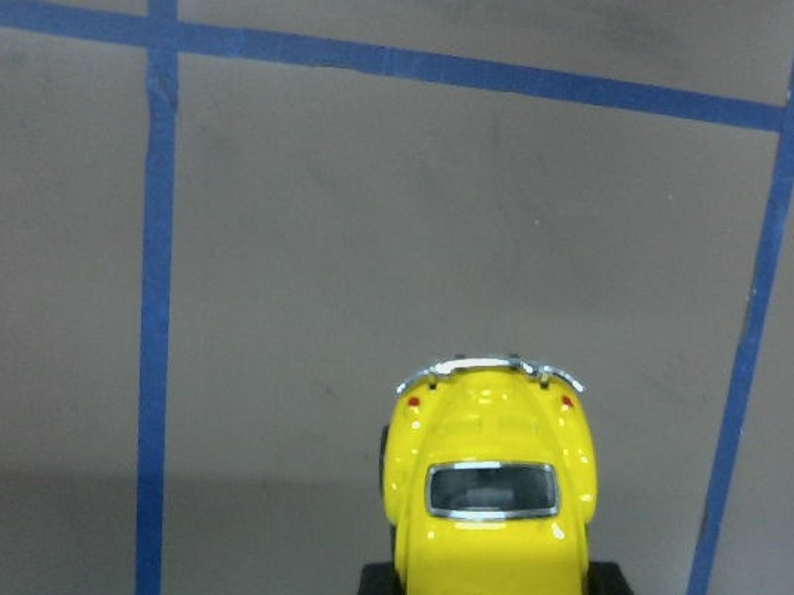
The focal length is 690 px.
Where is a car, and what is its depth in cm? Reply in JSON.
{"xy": [489, 466], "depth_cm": 13.6}
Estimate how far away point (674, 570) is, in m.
0.311
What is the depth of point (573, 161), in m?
0.266
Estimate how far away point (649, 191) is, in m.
0.273
